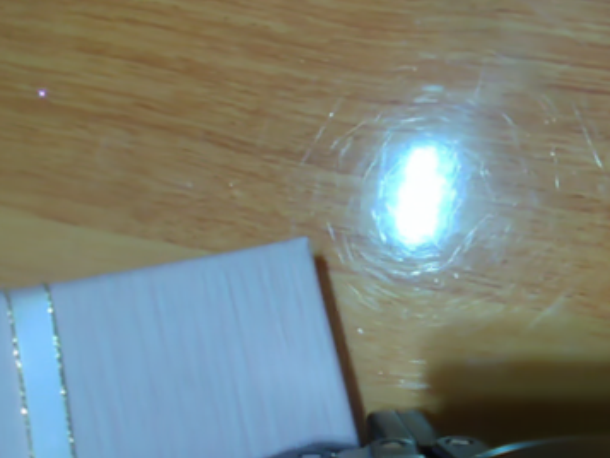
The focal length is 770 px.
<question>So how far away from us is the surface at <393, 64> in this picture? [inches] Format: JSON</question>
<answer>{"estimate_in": 9}</answer>
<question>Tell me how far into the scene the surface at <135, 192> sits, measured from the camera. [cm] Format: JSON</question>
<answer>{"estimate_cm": 25}</answer>
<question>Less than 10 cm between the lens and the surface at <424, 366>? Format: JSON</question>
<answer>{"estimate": false}</answer>
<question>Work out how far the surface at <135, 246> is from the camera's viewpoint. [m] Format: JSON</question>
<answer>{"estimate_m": 0.25}</answer>
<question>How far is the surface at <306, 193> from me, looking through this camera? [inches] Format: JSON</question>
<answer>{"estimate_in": 10}</answer>
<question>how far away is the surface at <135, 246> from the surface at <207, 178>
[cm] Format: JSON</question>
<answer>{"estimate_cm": 3}</answer>
